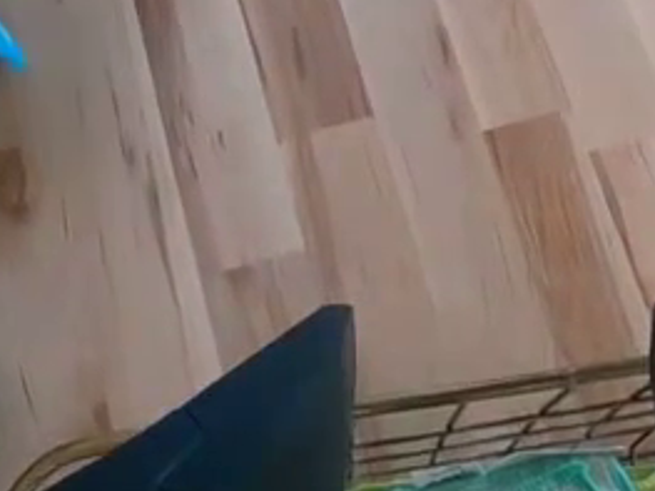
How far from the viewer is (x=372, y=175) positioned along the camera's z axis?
347mm

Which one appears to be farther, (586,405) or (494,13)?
(494,13)

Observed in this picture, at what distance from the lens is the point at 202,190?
0.345 metres

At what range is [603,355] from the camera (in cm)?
32.9

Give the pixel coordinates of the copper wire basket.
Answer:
(596,407)

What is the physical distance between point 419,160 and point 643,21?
13.3cm

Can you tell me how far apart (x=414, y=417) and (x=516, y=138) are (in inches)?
5.08

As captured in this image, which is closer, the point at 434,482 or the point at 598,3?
the point at 434,482

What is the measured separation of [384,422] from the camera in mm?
321

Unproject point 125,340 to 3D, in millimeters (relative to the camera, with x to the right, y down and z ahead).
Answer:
(-77, 36, 329)

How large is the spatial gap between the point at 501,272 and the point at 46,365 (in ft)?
0.601

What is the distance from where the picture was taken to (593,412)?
32.3cm

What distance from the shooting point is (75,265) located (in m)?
0.336

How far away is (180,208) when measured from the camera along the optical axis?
1.124 feet

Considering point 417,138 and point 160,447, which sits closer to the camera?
point 160,447

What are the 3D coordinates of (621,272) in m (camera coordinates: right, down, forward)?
(0.127, 0.012, 0.337)

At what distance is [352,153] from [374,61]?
0.149 feet

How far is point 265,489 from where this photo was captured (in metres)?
0.069
